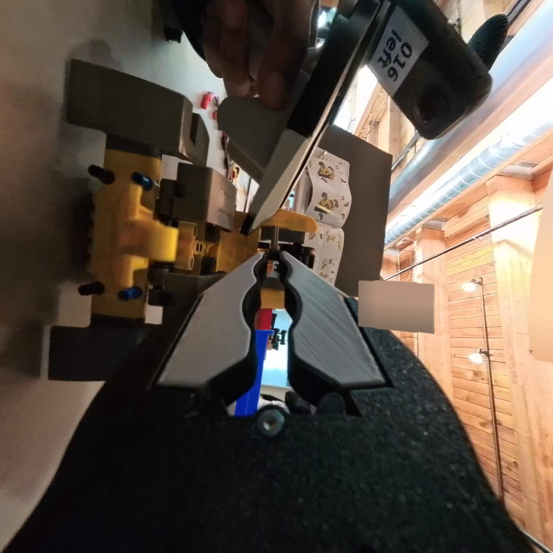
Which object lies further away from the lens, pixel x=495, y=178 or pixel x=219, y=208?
Pixel x=495, y=178.
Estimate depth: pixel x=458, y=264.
335.0 cm.
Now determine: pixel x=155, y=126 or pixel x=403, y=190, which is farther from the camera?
Pixel x=403, y=190.
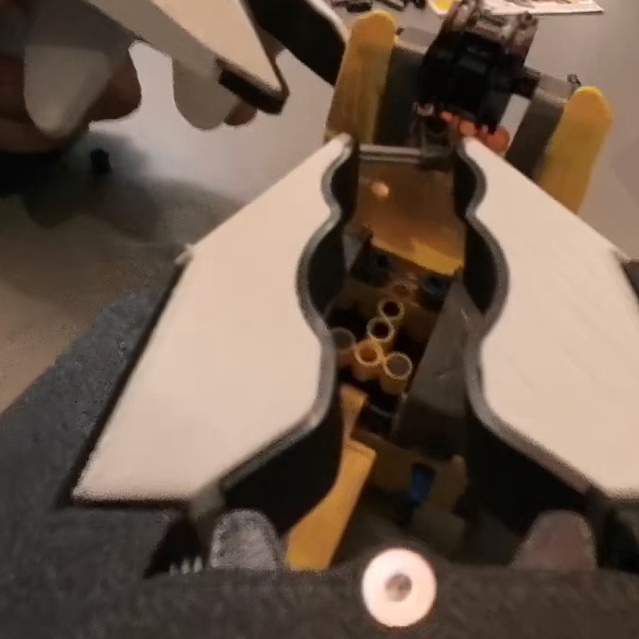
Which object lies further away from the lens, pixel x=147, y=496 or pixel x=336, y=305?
Pixel x=336, y=305.
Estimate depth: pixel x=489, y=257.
9.8 cm.
